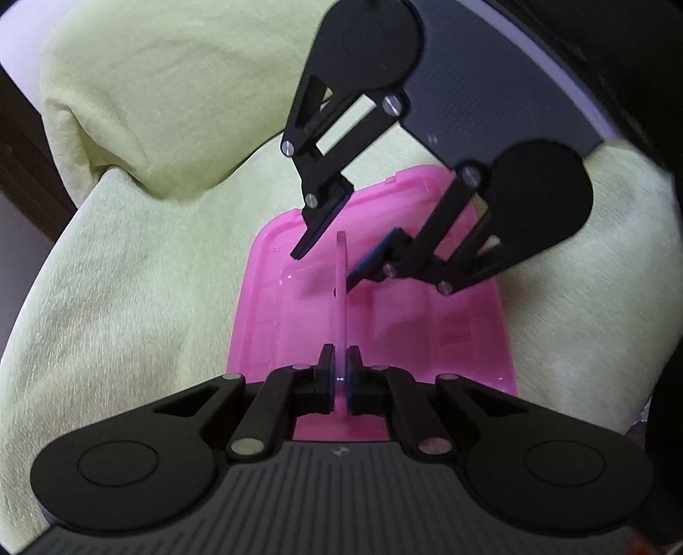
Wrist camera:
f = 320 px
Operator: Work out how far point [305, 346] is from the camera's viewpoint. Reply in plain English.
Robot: From where the picture was taken, point [305, 346] is about 19.2 cm away.
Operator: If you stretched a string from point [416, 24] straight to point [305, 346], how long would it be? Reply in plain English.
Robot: From point [416, 24] to point [305, 346] it is 17.6 cm.
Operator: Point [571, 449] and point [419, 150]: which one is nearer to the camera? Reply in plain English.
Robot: Looking at point [571, 449] and point [419, 150], what sits nearer the lens is point [571, 449].
